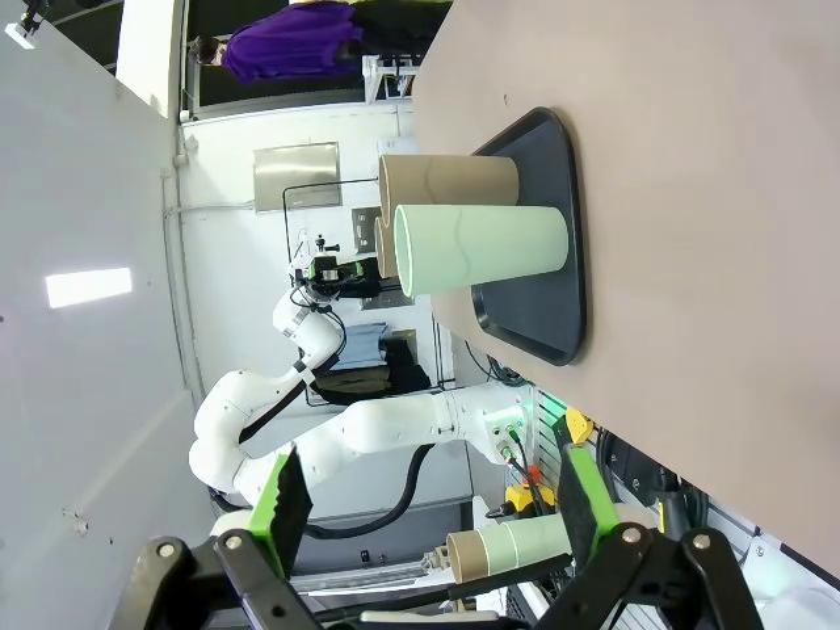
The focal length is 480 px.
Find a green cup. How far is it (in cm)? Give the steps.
Location: (479, 250)
Edge pixels: (481, 205), (481, 282)
Apparent size = 282 − 205 = 77 px
Physical size ≈ 7.2 cm
Distance from the camera = focal length × physical size ÷ apparent size = 480 × 7.2 ÷ 77 = 44.9 cm
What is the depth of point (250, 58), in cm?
200.7
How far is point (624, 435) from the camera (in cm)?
38.6
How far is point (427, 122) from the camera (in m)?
0.951
